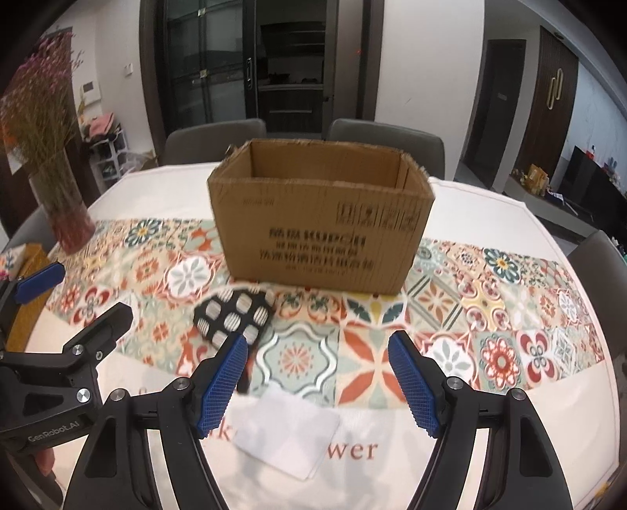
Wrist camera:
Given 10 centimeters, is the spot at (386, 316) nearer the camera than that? Nope.
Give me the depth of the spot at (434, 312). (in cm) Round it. 30 centimeters.
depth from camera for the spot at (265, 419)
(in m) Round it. 0.20 meters.
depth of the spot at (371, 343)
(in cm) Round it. 27 centimeters.
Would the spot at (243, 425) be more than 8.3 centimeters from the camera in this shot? Yep.
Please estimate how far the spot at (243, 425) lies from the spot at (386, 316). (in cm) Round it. 21 centimeters.
